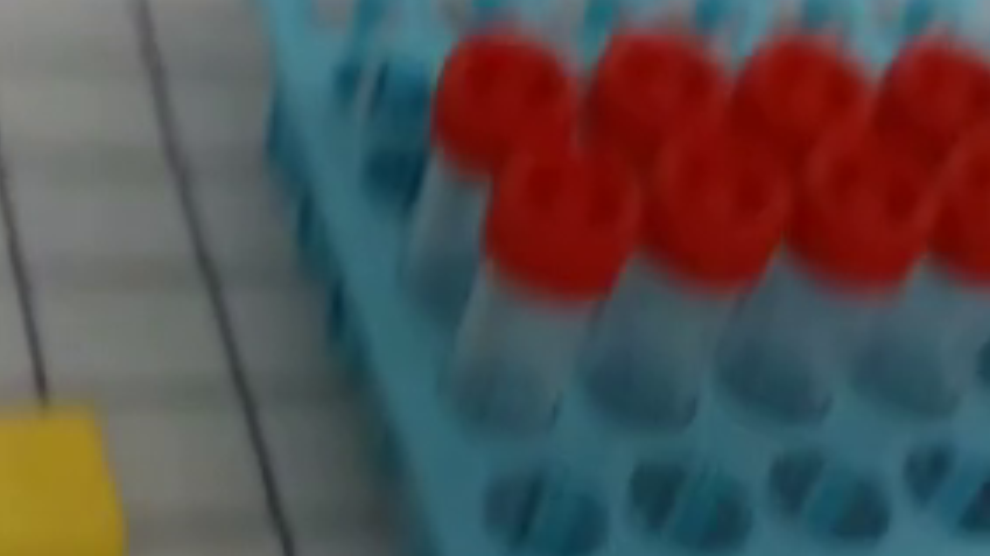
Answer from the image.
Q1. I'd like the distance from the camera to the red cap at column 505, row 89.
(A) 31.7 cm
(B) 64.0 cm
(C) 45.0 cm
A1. C

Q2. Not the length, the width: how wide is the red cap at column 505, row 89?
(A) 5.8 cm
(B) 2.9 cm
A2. B

